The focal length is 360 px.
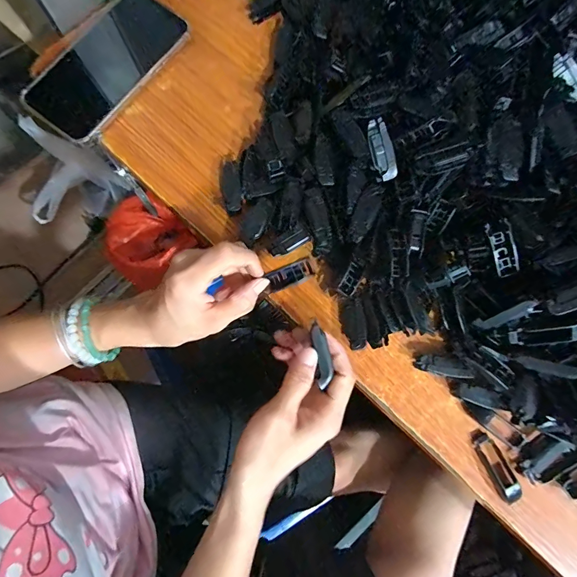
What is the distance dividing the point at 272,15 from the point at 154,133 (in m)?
0.18

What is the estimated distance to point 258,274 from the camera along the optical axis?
0.910 ft

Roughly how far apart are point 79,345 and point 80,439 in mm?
126

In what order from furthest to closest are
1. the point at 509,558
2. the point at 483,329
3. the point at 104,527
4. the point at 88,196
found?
the point at 88,196 > the point at 509,558 > the point at 104,527 > the point at 483,329

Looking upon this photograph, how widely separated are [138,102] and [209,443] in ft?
1.30

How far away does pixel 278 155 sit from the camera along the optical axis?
32.3 cm

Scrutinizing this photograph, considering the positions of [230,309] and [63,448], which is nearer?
[230,309]

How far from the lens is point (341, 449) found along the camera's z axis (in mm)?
471

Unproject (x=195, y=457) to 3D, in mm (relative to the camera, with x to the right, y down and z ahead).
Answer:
(-116, 210, 447)

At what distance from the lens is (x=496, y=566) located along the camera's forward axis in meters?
0.61

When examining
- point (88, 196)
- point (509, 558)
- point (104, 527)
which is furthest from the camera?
point (88, 196)

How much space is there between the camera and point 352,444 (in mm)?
484

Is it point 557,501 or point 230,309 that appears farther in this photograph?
point 557,501

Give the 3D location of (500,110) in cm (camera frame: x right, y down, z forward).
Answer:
(16.4, -13.8, 27.9)

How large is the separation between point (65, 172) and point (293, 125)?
2.353 feet

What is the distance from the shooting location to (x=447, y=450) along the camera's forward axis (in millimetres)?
309

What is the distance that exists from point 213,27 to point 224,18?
0.02m

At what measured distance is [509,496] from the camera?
29.9 centimetres

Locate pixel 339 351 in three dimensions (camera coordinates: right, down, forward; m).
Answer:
(0.039, 0.048, 0.276)

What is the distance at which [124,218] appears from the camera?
32.33 inches

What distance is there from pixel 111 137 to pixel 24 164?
2.665 ft

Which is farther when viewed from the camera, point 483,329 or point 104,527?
point 104,527

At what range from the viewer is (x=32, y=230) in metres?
0.92
